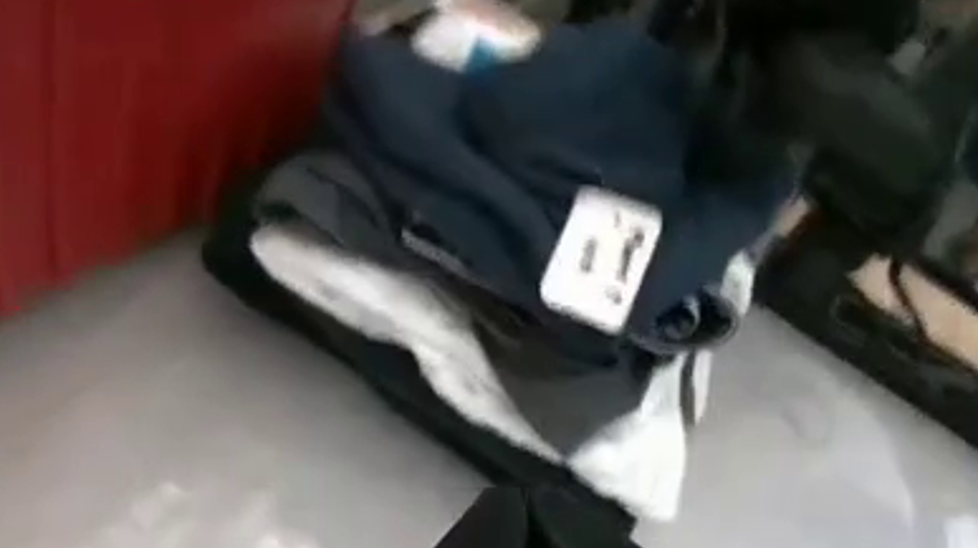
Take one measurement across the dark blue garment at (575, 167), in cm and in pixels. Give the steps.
True size ≈ 21.8 cm
Edge pixels: (340, 54), (740, 247)
Apparent size = sqrt((740 - 340)^2 + (247 - 54)^2) = 444 px
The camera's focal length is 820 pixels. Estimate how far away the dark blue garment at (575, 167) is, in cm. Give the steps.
Depth = focal length * true size / apparent size = 820 * 21.8 / 444 = 40.3 cm
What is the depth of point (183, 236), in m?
0.474
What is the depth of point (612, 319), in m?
0.351
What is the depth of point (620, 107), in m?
0.391
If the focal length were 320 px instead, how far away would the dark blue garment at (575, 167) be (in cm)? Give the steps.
Depth = focal length * true size / apparent size = 320 * 21.8 / 444 = 15.7 cm
